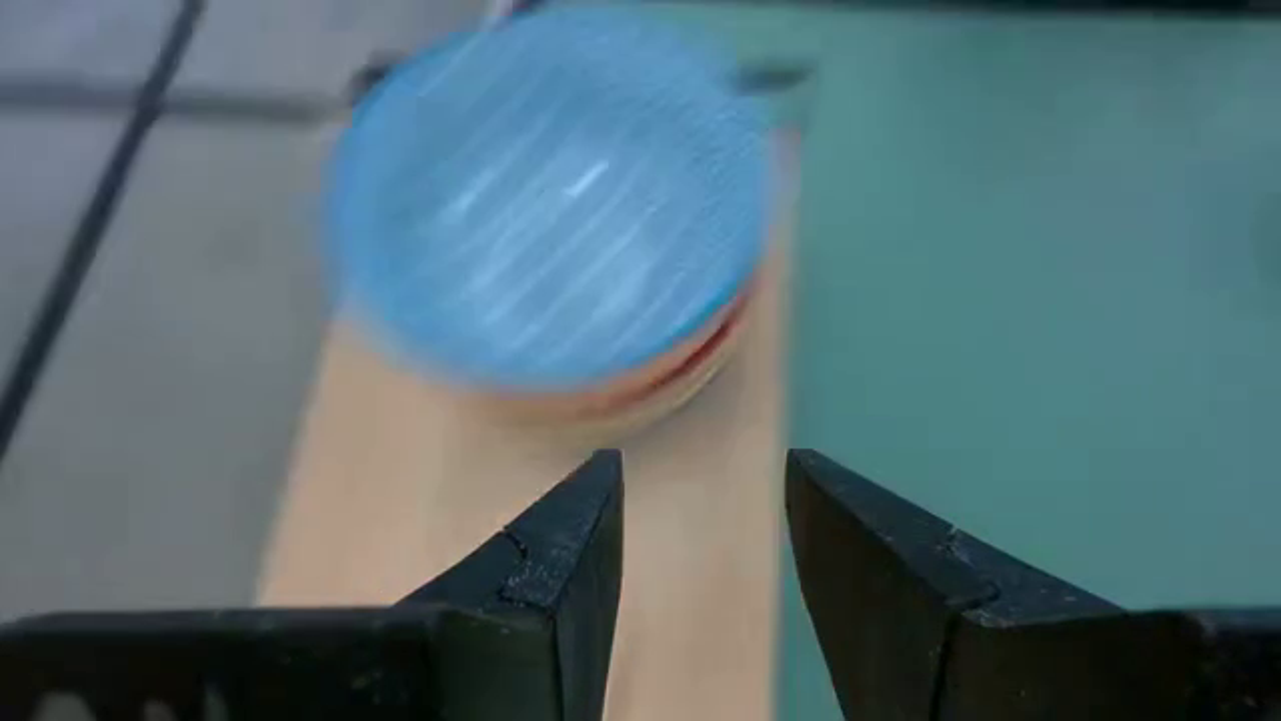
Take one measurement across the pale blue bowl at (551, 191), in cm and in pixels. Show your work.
Physical size ≈ 11.6 cm
Edge pixels: (329, 200), (769, 200)
Apparent size = 769 − 329 = 440 px
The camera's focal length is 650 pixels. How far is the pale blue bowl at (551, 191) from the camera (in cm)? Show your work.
Depth = focal length × physical size / apparent size = 650 × 11.6 / 440 = 17.1 cm
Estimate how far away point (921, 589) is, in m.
0.064
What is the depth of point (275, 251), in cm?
139.4
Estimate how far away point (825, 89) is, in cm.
50.3
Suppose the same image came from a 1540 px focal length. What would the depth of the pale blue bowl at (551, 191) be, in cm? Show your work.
Depth = focal length × physical size / apparent size = 1540 × 11.6 / 440 = 40.6 cm
